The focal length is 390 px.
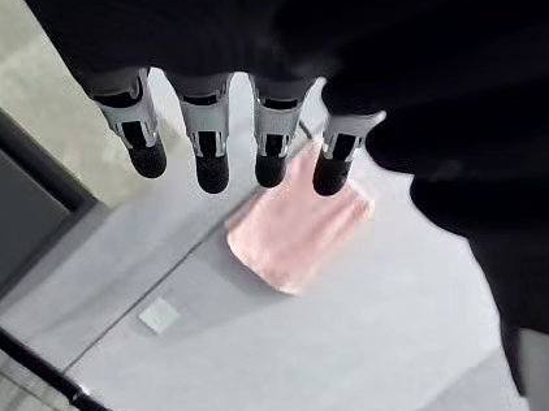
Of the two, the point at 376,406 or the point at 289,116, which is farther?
the point at 376,406

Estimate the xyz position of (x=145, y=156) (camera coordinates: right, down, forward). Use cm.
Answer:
(-4.9, -1.8, 15.3)

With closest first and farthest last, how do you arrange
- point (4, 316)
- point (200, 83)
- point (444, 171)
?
1. point (444, 171)
2. point (200, 83)
3. point (4, 316)

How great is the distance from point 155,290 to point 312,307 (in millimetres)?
413

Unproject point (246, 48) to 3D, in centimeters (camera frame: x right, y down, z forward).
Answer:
(-0.5, -2.9, 7.6)

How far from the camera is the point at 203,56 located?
0.263 ft

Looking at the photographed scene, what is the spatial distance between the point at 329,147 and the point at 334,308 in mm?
955

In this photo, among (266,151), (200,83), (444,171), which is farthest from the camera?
(266,151)

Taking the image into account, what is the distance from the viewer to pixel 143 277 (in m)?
0.976

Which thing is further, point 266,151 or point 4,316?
point 4,316

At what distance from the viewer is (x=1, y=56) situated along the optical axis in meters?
0.470

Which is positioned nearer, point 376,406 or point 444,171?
point 444,171

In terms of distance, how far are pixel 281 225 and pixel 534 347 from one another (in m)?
0.883

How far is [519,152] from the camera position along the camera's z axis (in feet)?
0.198

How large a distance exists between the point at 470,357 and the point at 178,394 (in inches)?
33.33

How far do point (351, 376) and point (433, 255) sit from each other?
41.5 centimetres

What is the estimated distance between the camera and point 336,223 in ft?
3.229

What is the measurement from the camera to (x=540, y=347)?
0.090 meters

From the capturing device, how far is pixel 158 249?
38.07 inches

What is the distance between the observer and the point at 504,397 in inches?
41.94

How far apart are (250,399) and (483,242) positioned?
1143 mm

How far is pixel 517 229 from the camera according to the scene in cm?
6.3

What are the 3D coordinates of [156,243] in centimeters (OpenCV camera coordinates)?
(-28.9, 9.6, 96.5)
